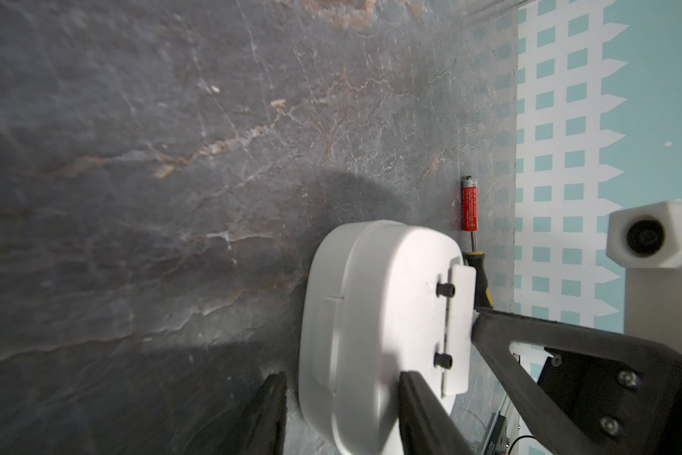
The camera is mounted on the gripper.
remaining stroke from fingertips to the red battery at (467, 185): 7.8in.
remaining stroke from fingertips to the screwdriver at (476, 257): 7.0in.
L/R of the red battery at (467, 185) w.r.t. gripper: Right.
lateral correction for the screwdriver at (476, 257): Right.
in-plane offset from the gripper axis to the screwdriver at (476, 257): Right by 5.6in and down by 2.2in.
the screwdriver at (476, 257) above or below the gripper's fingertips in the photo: Above.
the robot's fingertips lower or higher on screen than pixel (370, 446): Higher.
